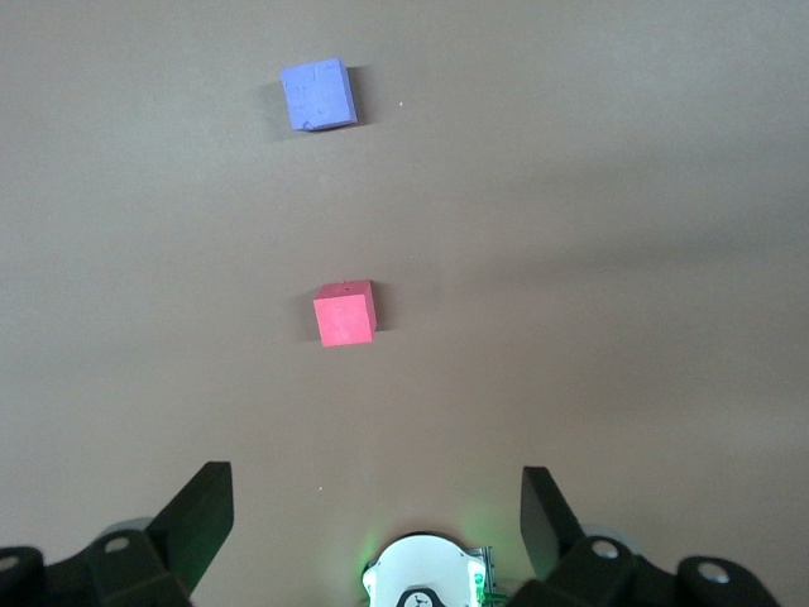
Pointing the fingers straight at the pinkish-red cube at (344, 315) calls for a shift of 6.4 cm left and 1.9 cm up.
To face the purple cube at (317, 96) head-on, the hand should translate 8.1 cm left and 24.6 cm up.
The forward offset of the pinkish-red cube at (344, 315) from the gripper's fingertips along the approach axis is 40.3 cm.
